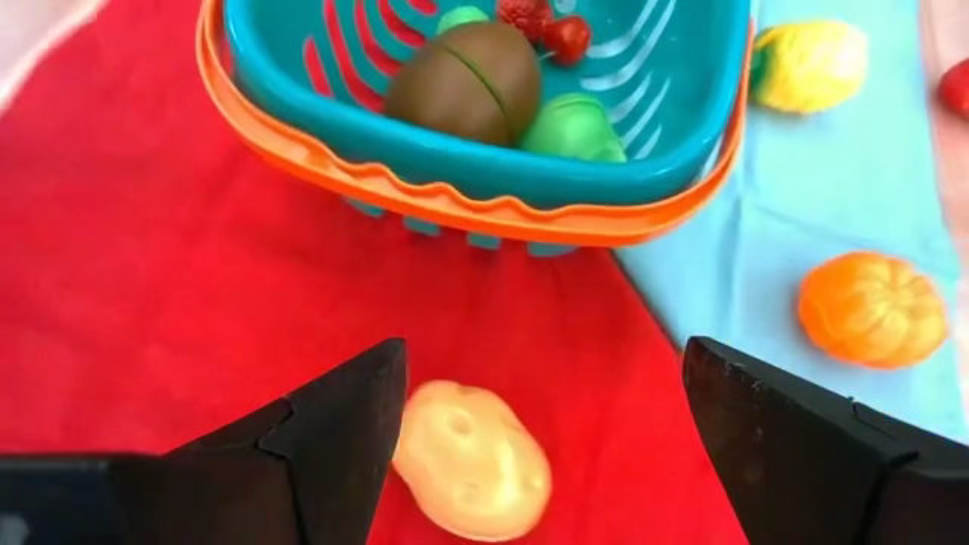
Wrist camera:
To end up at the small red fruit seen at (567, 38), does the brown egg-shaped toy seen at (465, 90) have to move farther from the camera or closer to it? farther
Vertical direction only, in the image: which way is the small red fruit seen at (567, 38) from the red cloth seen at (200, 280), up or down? up
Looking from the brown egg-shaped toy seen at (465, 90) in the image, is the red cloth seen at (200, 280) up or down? down
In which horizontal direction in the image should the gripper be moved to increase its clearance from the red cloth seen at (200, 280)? right
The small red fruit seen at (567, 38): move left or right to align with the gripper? left
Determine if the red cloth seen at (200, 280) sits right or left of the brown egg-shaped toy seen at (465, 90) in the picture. left
